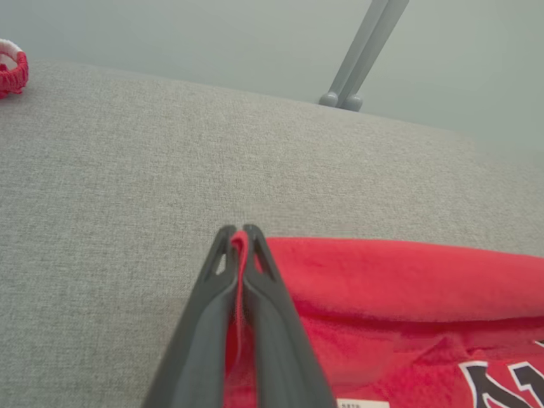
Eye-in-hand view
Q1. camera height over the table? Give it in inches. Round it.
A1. 6

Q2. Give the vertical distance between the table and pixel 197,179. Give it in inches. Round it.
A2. 0

